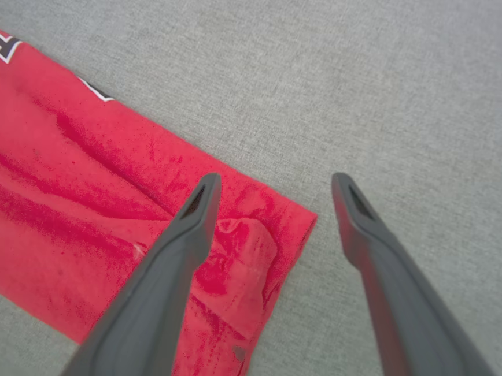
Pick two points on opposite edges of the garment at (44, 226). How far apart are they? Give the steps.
Real span ≈ 13.5 cm
Endpoints: (4, 295), (118, 103)
Span in pixels = sqrt((118 - 4)^2 + (295 - 103)^2) = 223 px
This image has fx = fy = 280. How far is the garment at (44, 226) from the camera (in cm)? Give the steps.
Distance = focal length * real span / span in pixels = 280 * 13.5 / 223 = 17.0 cm
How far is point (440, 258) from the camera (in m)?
0.166
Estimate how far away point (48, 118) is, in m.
0.181
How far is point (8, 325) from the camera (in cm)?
16.5
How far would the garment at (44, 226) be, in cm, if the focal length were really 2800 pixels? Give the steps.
Distance = focal length * real span / span in pixels = 2800 * 13.5 / 223 = 169.5 cm
